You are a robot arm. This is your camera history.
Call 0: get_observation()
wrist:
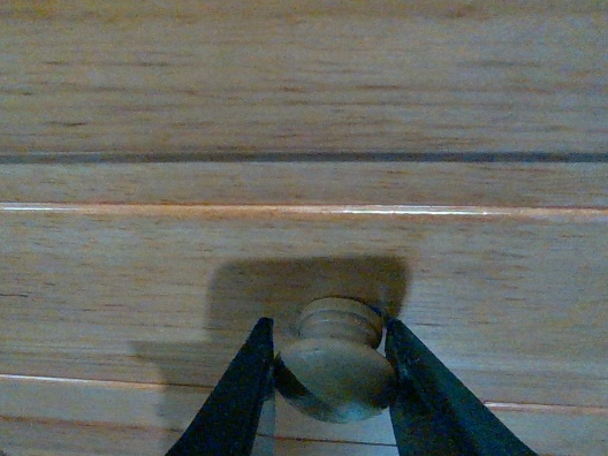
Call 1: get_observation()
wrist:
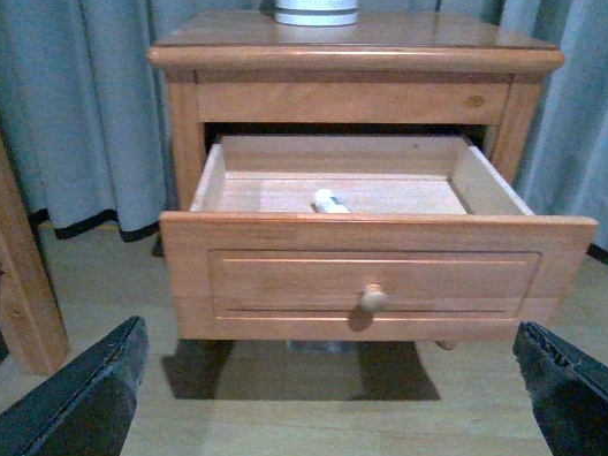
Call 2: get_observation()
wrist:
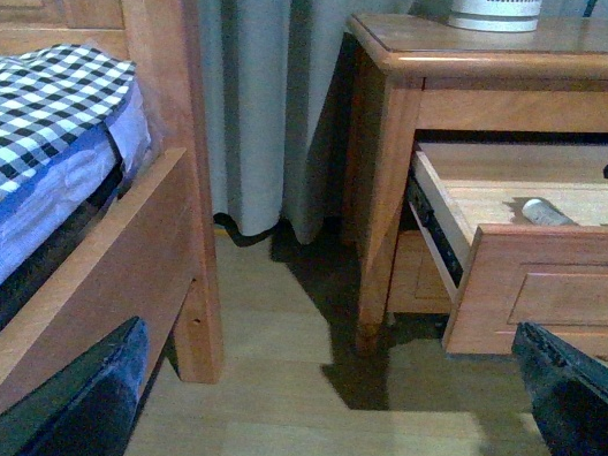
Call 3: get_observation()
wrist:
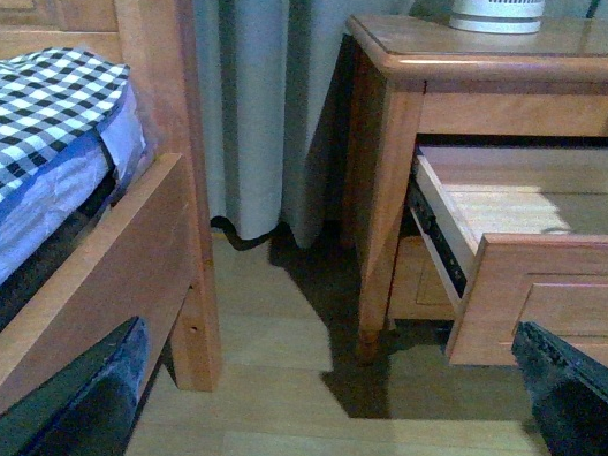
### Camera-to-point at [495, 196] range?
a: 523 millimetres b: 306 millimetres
a

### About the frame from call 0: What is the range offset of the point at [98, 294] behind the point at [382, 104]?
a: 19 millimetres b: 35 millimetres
b

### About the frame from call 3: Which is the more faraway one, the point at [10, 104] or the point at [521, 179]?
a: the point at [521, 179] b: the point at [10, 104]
a

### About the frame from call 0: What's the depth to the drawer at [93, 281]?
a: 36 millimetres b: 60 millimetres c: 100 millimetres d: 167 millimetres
c

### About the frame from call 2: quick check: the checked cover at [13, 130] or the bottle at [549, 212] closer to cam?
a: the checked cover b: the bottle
a

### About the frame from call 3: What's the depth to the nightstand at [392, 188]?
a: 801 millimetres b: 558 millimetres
b

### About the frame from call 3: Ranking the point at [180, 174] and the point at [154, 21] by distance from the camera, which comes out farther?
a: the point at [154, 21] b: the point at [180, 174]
b

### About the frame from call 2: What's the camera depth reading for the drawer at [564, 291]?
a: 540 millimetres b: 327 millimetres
b

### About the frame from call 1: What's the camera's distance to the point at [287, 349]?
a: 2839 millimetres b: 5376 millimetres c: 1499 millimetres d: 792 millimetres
d

